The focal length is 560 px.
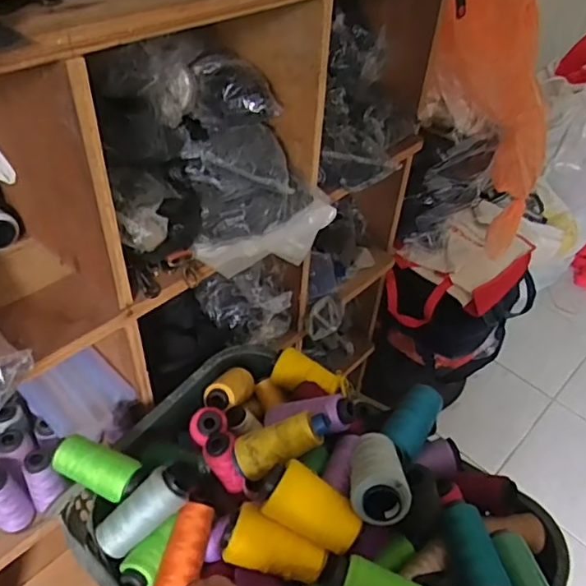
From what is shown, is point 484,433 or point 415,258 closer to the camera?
point 415,258

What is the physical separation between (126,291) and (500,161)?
31.62 inches

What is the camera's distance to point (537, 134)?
979mm

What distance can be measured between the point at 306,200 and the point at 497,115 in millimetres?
428

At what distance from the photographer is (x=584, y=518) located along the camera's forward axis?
1.598 m

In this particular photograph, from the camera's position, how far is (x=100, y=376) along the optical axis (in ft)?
2.648

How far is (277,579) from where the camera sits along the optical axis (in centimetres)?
55.5

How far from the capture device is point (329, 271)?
3.572 ft

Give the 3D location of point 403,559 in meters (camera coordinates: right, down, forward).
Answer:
(0.130, 0.311, 0.638)

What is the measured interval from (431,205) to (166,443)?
0.741 m

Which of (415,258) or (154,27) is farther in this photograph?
(415,258)

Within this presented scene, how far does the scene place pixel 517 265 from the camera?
1408 millimetres

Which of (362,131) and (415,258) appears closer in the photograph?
(362,131)

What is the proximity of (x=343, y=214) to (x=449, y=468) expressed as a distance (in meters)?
0.623

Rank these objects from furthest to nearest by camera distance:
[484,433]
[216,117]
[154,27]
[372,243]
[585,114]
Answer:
1. [484,433]
2. [585,114]
3. [372,243]
4. [216,117]
5. [154,27]

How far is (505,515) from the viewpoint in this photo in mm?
667

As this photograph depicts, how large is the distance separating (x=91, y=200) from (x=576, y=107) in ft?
4.303

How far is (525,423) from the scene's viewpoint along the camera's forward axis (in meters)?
1.726

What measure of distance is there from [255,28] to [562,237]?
111.8 cm

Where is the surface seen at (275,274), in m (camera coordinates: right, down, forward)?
(-0.029, -0.031, 0.989)

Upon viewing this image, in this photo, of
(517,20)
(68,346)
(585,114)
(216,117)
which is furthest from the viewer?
(585,114)

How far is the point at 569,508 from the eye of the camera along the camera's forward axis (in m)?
1.617

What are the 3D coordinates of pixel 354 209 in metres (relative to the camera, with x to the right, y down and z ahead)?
(0.134, -0.177, 1.197)
